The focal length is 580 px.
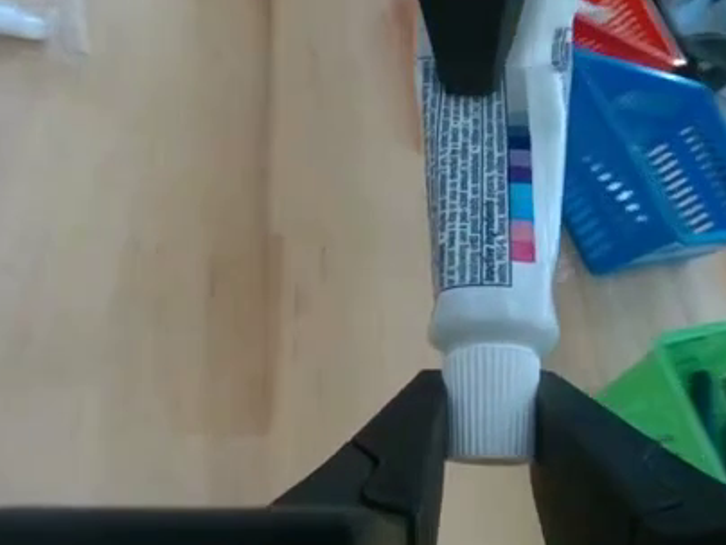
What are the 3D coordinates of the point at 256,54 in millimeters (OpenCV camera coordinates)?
(-43, -91, 255)

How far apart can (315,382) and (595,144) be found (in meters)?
0.184

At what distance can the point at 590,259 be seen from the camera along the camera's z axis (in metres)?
0.294

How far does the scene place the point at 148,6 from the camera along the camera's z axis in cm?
23.9

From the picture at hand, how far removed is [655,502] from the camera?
5.6 cm

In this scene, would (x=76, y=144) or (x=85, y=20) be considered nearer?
(x=76, y=144)

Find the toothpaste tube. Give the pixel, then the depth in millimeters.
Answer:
[489,164], 108 millimeters

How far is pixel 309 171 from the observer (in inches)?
9.33

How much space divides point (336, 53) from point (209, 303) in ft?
0.497

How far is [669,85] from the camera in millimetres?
342

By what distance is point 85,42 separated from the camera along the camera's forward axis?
8.54 inches

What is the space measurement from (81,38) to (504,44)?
164 mm

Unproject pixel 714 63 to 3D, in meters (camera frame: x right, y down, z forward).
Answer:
(0.342, -0.204, 0.534)

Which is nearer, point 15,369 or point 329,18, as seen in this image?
point 15,369

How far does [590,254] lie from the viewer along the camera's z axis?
0.293m

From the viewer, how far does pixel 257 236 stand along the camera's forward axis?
0.210m

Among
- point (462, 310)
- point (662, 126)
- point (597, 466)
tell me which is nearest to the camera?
point (597, 466)

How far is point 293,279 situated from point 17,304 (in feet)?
0.260
